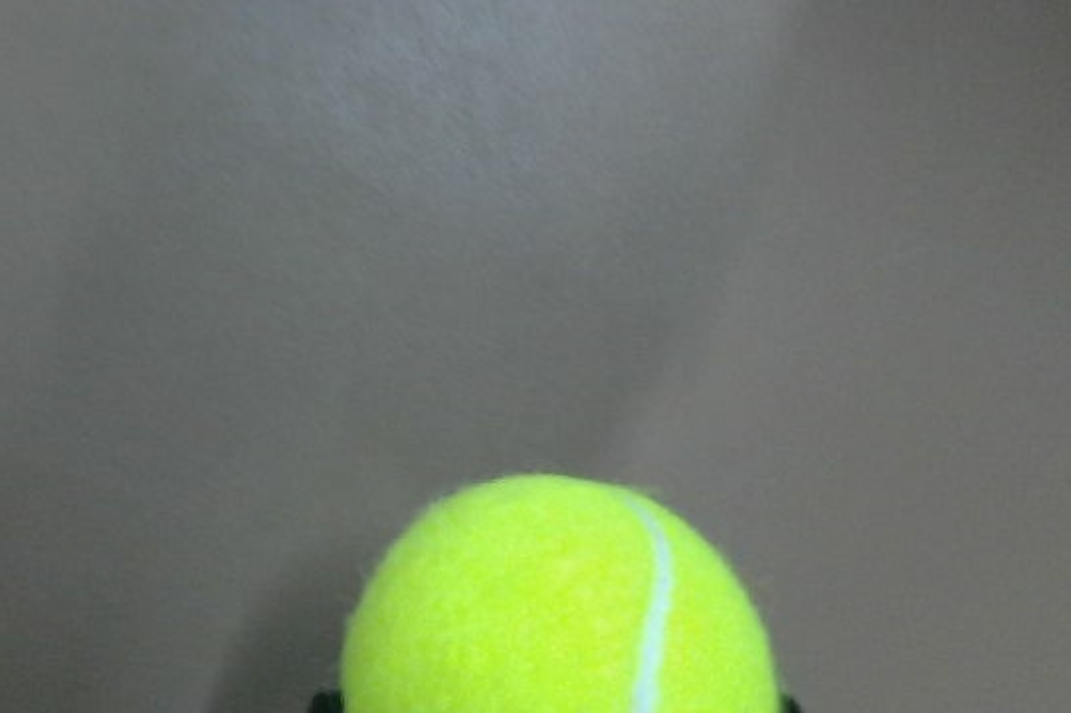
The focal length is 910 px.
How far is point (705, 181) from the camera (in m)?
0.27
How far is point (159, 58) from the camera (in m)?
0.24
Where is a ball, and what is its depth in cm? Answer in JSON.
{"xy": [541, 593], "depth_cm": 12.7}
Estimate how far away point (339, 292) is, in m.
0.24
